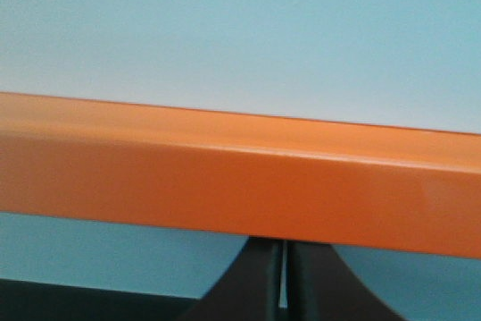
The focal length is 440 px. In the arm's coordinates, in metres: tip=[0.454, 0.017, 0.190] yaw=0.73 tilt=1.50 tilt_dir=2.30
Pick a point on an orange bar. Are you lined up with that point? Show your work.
Orange bar: at (475, 196)
Where the gripper would land if lowered straight down: (288, 243)
Offset right in the picture ≈ 0.038 m
Offset up in the picture ≈ -0.018 m, after correcting for the viewing angle (in raw pixels, the point is above the landing spot)
Picture right, in the arm's axes = (cos(yaw), sin(yaw)) = (cos(0.73), sin(0.73)) = (0.745, 0.667)
Picture up, in the arm's axes = (-sin(yaw), cos(yaw)) = (-0.667, 0.745)
Move = offset right × picture right + offset up × picture up = 0.038 × (0.745, 0.667) + (-0.018) × (-0.667, 0.745) = (0.040, 0.012) m
Goal = tip + move = (0.454, 0.017) + (0.040, 0.012) = (0.494, 0.029) m
Distance to move = √(0.040² + 0.012²) = 0.042 m
Lined up (within 0.02 m)? 0.042 ≥ 0.02, so no
